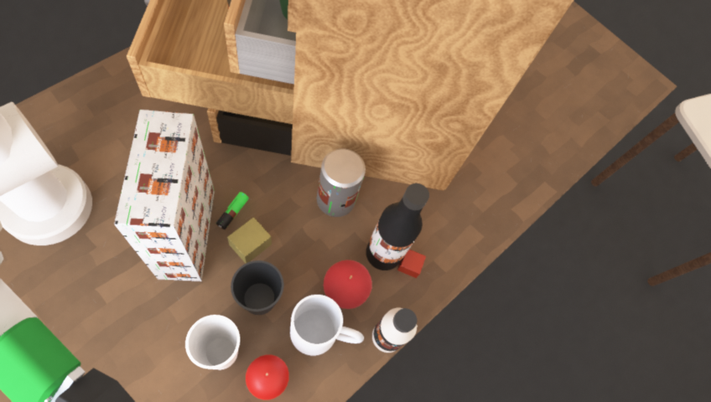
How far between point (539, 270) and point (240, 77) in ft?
4.015

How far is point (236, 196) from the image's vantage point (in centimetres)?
83.7

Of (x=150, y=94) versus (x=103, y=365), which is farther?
(x=150, y=94)

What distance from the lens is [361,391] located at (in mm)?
1438

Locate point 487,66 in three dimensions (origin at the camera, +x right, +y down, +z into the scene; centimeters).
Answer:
(15.7, -16.0, 61.2)

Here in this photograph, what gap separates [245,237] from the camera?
0.786 metres

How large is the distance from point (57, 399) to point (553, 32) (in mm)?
1107

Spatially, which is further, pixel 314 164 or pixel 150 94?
pixel 314 164

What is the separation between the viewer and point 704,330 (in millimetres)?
1654

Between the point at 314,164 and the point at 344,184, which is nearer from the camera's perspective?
the point at 344,184

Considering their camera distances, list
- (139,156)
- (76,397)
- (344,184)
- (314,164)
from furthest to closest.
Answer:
(314,164), (344,184), (139,156), (76,397)

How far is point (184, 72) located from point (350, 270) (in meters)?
0.368

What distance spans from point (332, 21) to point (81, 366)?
57.9 cm

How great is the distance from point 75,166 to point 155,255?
28.2 cm

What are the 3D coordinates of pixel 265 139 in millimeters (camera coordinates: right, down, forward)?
(-150, -102, 854)

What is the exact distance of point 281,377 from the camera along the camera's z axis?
0.700 metres

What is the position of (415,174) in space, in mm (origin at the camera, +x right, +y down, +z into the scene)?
(102, -45, 872)

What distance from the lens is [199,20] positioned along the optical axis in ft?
2.809

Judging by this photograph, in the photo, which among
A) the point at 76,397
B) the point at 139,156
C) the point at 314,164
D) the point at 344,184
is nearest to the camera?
the point at 76,397

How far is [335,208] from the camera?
827 mm

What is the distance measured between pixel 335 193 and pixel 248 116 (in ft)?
0.818

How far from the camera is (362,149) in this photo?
2.696 ft

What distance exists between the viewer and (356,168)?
76.6cm
